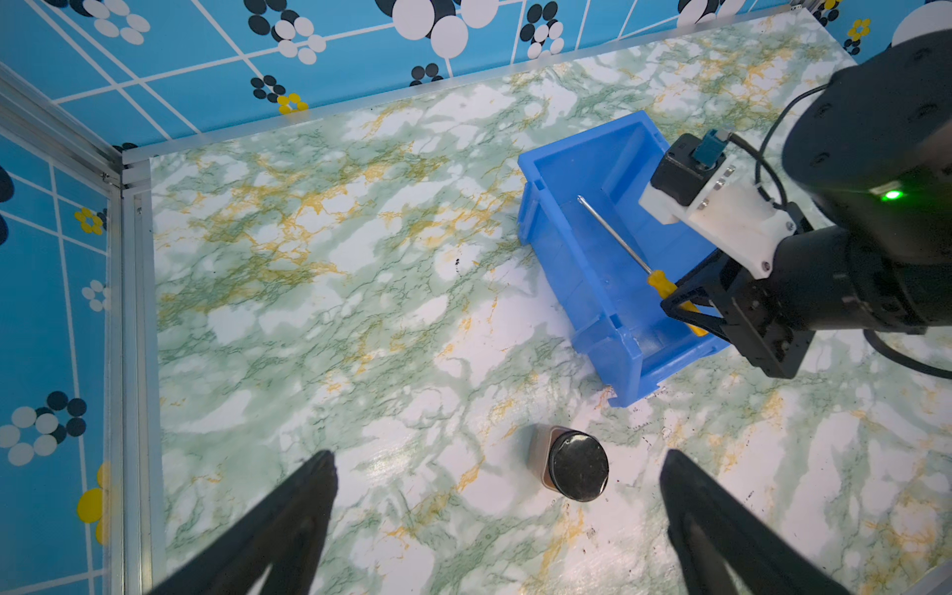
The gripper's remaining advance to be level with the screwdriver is 20 cm.
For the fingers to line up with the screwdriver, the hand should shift 15 cm to the right.
